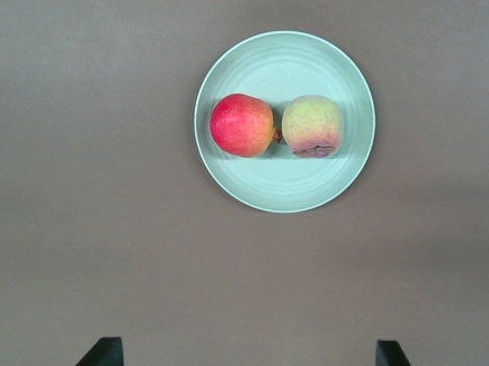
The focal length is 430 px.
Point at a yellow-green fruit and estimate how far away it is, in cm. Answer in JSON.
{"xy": [313, 124], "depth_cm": 47.9}
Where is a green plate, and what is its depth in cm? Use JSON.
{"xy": [275, 68], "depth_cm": 54.6}
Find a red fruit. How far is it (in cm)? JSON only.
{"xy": [243, 130], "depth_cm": 49.1}
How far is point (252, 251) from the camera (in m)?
0.598
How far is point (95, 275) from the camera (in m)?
0.610
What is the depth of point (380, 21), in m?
0.533
